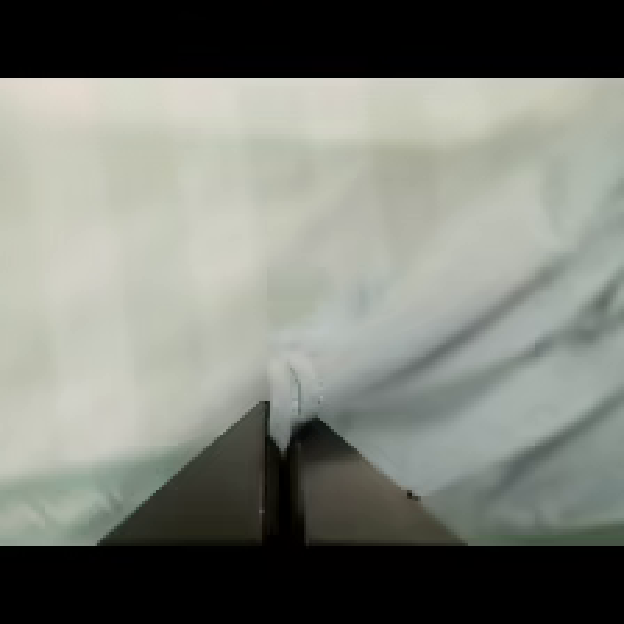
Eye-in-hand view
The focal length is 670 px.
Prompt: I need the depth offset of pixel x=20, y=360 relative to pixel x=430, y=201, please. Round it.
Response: -7 cm

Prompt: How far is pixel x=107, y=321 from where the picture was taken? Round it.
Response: 36 cm

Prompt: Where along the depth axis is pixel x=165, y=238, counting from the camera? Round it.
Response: 37 cm

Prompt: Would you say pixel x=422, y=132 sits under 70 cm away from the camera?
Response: Yes

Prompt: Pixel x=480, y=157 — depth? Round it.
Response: 43 cm

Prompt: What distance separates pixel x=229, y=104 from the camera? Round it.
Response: 39 cm

